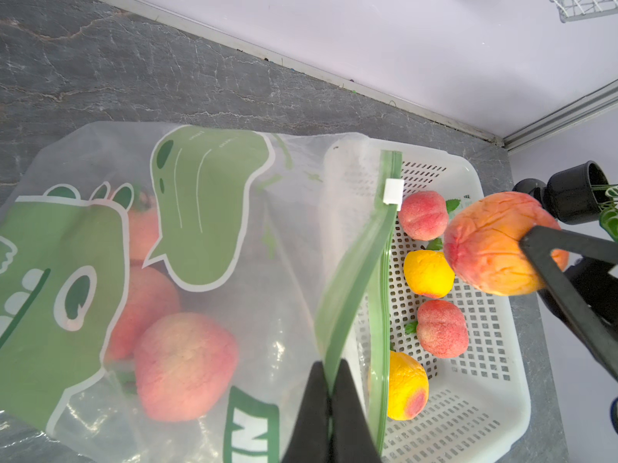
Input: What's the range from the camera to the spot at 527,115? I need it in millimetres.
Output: Its depth is about 577 millimeters.
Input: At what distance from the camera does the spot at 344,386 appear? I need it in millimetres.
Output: I'd say 78 millimeters.
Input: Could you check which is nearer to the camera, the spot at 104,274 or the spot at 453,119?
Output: The spot at 104,274 is the nearer one.
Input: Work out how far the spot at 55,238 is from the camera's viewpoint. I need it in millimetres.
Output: It's about 228 millimeters away.
